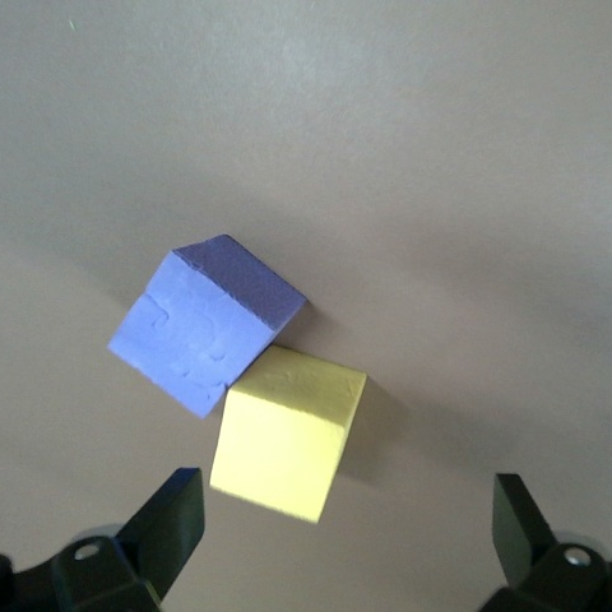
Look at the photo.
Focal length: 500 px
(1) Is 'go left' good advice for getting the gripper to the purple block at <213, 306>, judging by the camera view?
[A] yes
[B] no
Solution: [A] yes
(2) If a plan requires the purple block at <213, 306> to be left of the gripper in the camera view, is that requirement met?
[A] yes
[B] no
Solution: [A] yes
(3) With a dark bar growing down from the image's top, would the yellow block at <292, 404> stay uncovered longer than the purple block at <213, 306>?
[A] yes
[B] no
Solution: [A] yes
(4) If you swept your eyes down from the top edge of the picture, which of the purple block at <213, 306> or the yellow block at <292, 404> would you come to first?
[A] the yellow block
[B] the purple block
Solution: [B] the purple block
